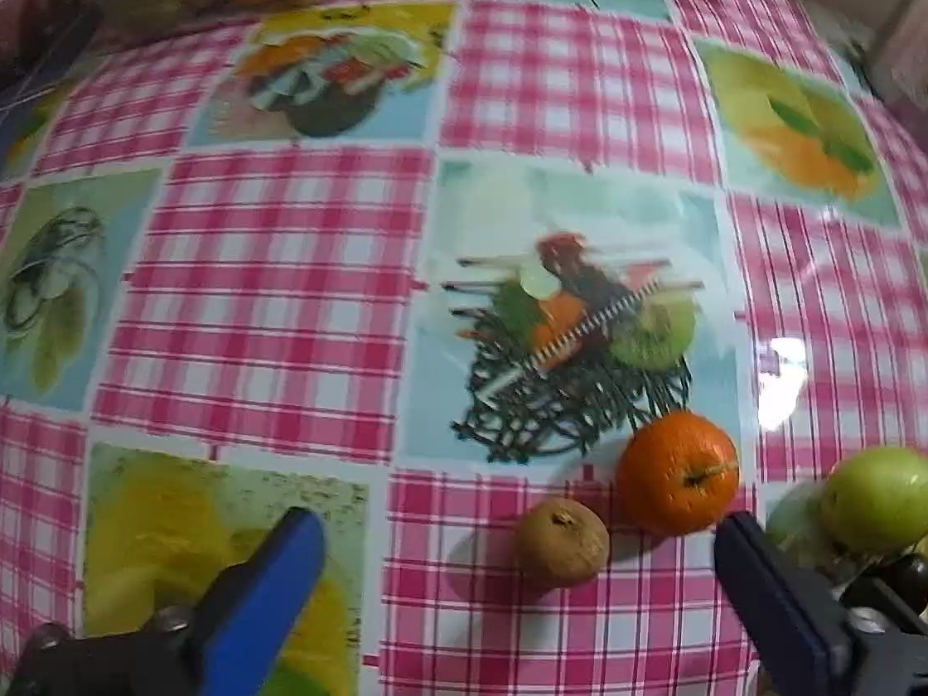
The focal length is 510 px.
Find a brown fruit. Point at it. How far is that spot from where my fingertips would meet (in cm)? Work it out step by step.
Where the fingertips would meet: pixel (515, 499), depth ≈ 13.1 cm
Brown fruit: pixel (559, 537), depth ≈ 12.9 cm
Forward = object depth − fingertip depth = 12.9 − 13.1 = -0.2 cm
Right of the fingertips ≈ 1.2 cm
Down from the fingertips ≈ 1.0 cm
Total distance = √(forward² + right² + down²) = √((-0.2)² + 1.2² + 1.0²) = 1.6 cm
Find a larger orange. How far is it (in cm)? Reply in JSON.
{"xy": [674, 480], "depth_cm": 13.1}
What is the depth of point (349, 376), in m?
0.160
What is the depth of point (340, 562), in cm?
14.2
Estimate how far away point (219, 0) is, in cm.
20.5
